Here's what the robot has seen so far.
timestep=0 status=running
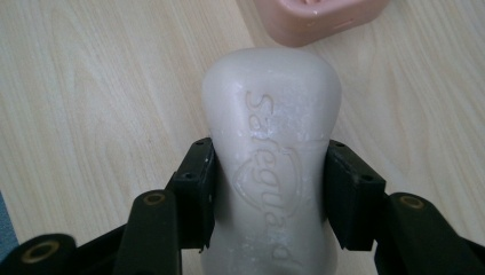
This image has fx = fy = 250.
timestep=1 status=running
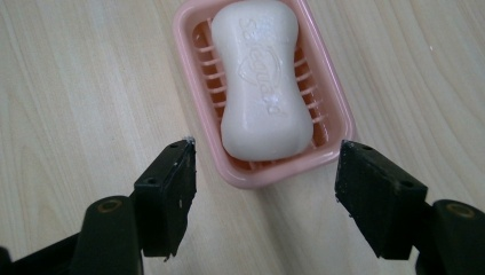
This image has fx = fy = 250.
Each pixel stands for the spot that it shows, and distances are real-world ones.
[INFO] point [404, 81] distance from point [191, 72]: 6 inches
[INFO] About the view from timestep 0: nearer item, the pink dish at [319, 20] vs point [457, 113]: The pink dish at [319, 20]
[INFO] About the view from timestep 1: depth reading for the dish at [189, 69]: 6 inches
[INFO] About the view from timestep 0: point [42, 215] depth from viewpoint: 6 inches
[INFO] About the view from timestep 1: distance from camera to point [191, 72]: 6 inches
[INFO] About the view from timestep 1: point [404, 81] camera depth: 7 inches
